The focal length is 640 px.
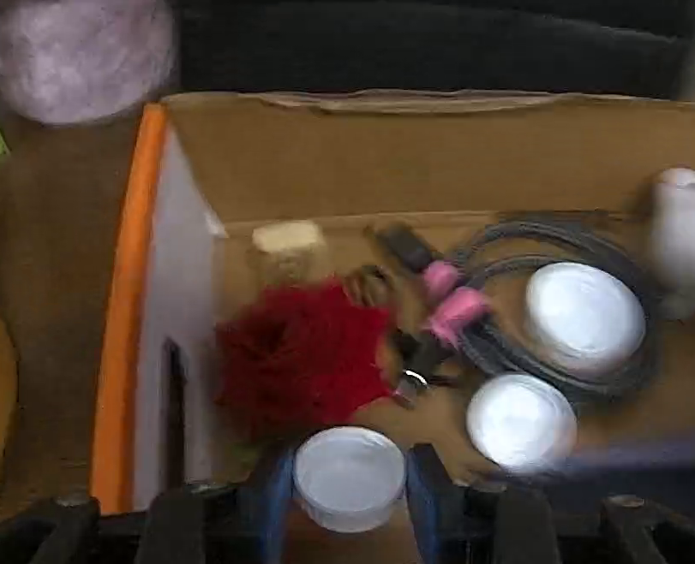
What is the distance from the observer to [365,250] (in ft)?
0.802

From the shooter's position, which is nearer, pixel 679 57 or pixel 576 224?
pixel 576 224

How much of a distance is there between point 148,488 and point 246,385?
0.059 meters

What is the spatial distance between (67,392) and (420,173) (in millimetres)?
154

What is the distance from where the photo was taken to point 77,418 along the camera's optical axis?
205 mm

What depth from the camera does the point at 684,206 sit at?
22.3cm

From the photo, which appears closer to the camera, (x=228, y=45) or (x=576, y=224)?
(x=576, y=224)

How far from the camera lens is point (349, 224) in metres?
0.251

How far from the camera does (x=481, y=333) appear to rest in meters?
0.210

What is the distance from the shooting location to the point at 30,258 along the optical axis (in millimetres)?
250

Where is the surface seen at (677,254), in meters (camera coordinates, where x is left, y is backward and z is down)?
(-0.127, -0.221, -0.012)

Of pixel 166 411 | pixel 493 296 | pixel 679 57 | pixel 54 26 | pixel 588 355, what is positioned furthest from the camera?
pixel 679 57

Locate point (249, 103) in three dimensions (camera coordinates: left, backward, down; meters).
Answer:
(0.034, -0.212, -0.062)

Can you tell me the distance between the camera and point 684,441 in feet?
0.623

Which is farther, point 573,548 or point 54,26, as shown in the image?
point 54,26

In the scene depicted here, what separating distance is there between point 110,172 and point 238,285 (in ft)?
0.342

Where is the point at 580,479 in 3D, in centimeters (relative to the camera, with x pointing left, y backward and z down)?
(-7.2, -18.0, 6.1)

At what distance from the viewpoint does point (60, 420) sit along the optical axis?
203 mm

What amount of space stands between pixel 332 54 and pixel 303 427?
0.607 ft

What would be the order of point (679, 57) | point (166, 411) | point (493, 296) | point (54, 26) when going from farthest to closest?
1. point (679, 57)
2. point (54, 26)
3. point (493, 296)
4. point (166, 411)

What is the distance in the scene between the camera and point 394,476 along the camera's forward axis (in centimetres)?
14.3

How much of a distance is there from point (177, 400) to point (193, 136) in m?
0.097

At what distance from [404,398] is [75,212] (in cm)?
17.0
